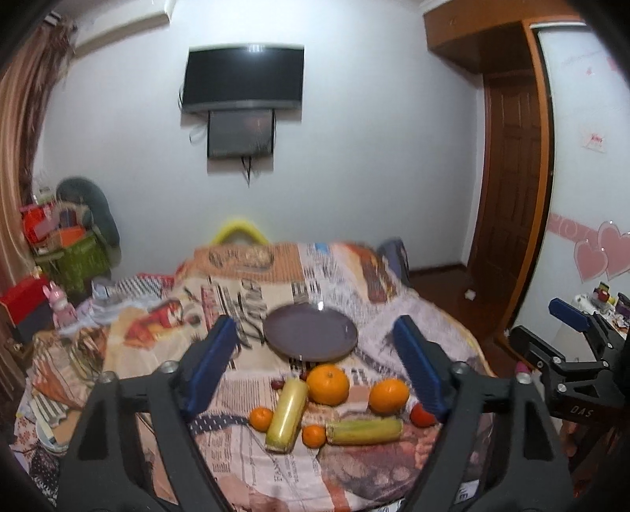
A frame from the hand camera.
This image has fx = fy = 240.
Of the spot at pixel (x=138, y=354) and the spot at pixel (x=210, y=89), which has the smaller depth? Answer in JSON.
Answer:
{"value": "spot at pixel (x=138, y=354)"}
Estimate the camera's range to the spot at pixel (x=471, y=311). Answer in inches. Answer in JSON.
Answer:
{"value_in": 59.2}
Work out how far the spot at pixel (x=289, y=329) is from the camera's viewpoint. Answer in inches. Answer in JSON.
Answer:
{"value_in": 19.0}
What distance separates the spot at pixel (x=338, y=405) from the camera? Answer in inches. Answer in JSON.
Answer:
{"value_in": 12.6}
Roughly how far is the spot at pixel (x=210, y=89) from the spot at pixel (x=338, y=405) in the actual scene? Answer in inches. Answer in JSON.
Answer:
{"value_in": 60.2}
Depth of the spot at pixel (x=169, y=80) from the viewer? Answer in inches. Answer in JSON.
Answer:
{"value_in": 39.5}
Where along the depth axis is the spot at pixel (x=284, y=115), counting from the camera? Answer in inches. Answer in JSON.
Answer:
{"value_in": 51.4}
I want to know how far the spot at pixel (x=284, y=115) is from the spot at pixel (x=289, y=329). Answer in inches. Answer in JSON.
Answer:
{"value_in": 51.2}
